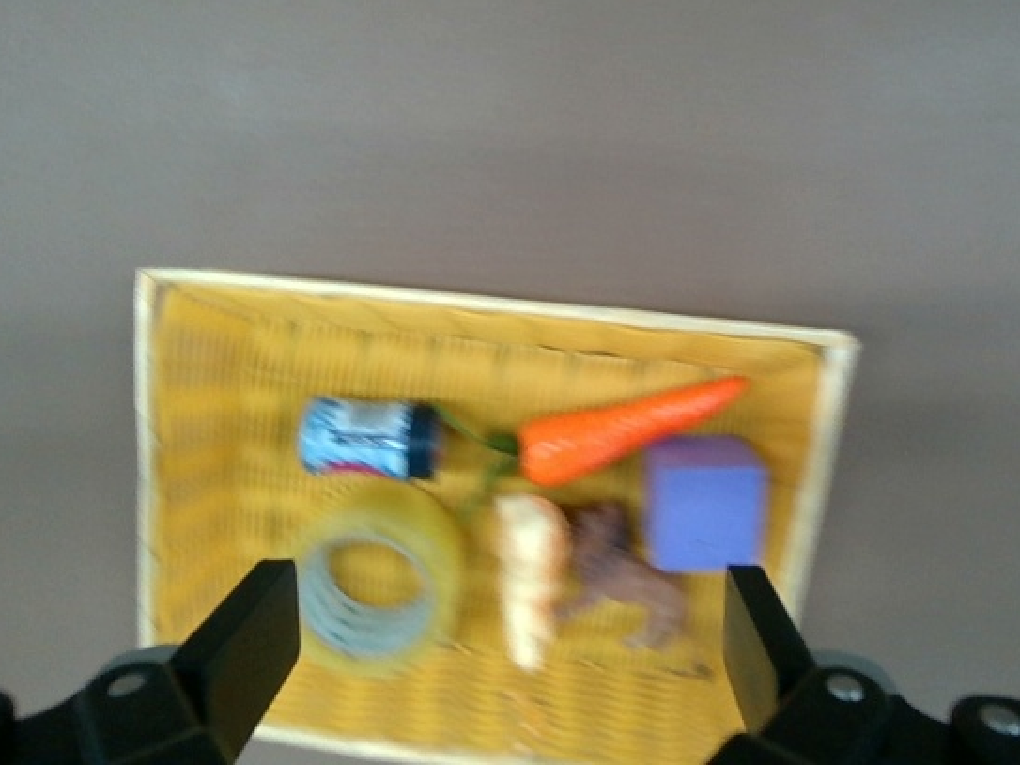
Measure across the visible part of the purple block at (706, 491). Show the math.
True size ≈ 7.9 cm
Edges: (706, 437), (706, 570)
Size in the image = 570 - 437 = 133 px
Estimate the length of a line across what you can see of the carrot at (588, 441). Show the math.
True size ≈ 12.1 cm
Edges: (518, 457), (711, 415)
Size in the image = √((711 - 518)² + (457 - 415)²) = 198 px
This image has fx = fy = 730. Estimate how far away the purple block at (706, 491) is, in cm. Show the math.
Depth = focal length × true size / size in the image = 730 × 7.9 / 133 = 43.4 cm
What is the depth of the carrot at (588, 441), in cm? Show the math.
Depth = focal length × true size / size in the image = 730 × 12.1 / 198 = 44.6 cm
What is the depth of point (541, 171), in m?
0.448
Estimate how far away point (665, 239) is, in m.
0.454
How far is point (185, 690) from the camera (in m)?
0.110
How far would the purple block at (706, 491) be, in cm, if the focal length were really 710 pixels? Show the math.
Depth = focal length × true size / size in the image = 710 × 7.9 / 133 = 42.2 cm
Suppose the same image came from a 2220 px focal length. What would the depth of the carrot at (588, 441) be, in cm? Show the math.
Depth = focal length × true size / size in the image = 2220 × 12.1 / 198 = 135.7 cm
